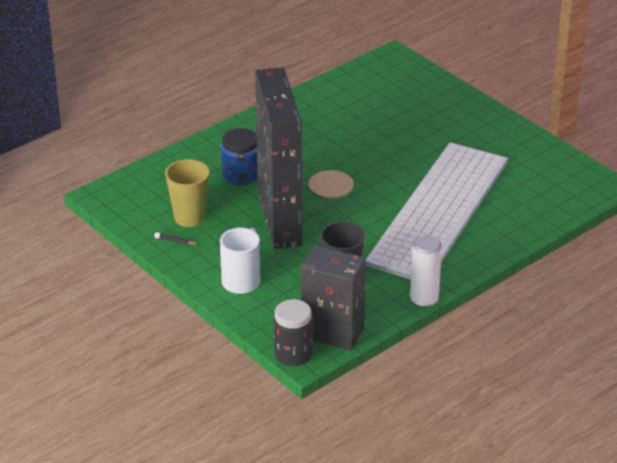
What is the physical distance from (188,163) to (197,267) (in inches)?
8.76

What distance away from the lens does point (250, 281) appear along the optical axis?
3311 mm

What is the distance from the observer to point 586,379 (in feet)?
14.23

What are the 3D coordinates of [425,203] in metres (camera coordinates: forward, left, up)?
(3.514, -0.233, 0.057)

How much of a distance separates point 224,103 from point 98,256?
2.581 feet

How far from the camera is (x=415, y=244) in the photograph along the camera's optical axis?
10.576 feet

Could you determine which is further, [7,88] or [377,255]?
[7,88]

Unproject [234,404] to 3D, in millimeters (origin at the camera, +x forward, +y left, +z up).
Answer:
(4270, 179, -419)

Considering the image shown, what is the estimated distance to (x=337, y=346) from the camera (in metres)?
3.20

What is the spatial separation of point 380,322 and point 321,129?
2.064ft

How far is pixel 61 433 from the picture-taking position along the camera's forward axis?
419.3 cm

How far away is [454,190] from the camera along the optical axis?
3546 mm

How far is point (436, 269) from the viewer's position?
3.24 metres

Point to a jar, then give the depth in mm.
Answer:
(293, 333), 3107 mm

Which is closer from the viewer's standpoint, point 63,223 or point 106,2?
point 63,223

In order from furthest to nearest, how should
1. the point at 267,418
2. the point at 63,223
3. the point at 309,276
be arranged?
the point at 63,223 → the point at 267,418 → the point at 309,276

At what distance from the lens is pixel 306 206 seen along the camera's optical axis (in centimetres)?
353.2

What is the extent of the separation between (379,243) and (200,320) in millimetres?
1188
